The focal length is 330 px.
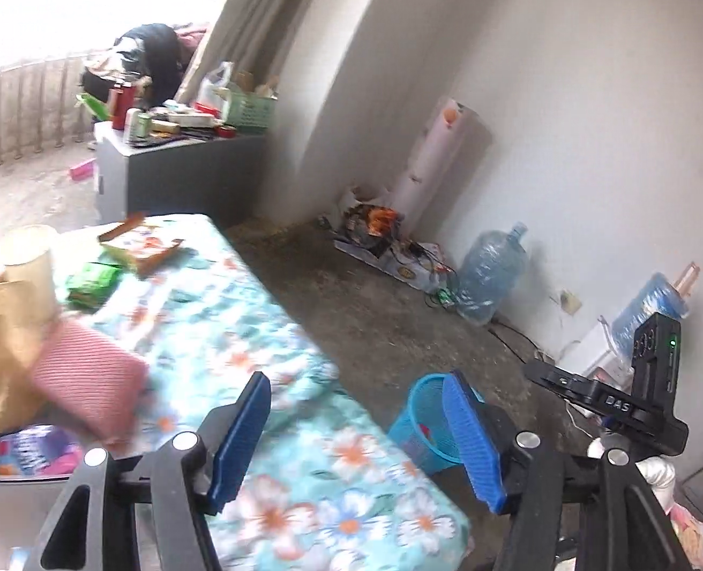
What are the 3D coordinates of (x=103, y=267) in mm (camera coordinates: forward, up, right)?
(302, 24, -289)

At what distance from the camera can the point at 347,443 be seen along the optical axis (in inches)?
11.54

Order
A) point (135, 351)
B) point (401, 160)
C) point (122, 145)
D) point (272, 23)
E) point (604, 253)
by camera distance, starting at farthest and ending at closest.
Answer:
point (401, 160)
point (604, 253)
point (272, 23)
point (122, 145)
point (135, 351)

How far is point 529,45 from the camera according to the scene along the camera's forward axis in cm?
106.0

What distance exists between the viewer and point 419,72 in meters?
1.389

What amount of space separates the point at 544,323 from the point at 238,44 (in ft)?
6.305

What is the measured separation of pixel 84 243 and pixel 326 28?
1153 millimetres

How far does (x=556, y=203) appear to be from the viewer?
50.87 inches

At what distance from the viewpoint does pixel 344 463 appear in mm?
275

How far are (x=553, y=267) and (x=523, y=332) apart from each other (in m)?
0.399

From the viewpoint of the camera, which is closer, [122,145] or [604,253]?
[122,145]

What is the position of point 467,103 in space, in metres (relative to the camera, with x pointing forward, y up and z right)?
(1.345, 0.884, 0.552)

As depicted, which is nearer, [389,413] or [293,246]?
[389,413]

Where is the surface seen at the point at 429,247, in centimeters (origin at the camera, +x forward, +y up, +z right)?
(157.4, 18.6, 38.3)

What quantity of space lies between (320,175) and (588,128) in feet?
4.166

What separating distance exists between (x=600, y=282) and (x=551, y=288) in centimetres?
27.5

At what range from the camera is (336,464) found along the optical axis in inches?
10.70

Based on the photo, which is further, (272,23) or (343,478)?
(272,23)

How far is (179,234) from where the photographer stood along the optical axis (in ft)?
1.295

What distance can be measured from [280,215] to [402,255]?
56.3 centimetres

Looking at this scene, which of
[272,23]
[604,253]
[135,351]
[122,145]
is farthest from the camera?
[604,253]

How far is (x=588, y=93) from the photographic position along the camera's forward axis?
3.314 feet

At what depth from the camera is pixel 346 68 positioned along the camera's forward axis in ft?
3.410
